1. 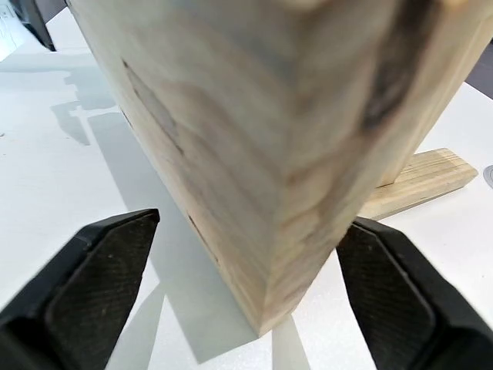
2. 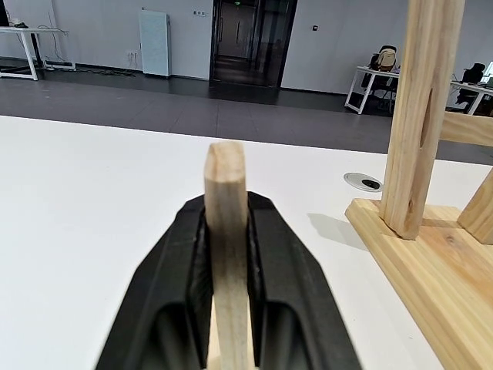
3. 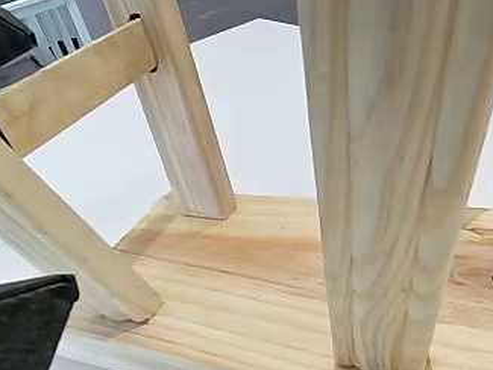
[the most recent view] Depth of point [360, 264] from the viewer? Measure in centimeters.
Around 13.4 centimeters
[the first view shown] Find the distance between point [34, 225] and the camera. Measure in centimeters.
Around 15.4 centimeters
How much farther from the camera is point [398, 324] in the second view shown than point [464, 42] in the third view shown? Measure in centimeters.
8.1 centimeters
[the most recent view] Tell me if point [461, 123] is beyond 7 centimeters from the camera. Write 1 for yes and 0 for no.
1
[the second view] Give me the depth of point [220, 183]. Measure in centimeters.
Around 6.6 centimeters
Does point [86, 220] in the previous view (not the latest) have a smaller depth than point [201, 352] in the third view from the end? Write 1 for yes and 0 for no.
0
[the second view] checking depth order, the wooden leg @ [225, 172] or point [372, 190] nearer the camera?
The wooden leg @ [225, 172]
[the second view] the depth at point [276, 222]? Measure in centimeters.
Around 7.0 centimeters
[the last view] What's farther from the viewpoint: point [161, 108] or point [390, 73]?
Point [161, 108]
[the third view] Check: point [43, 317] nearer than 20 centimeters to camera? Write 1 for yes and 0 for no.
1
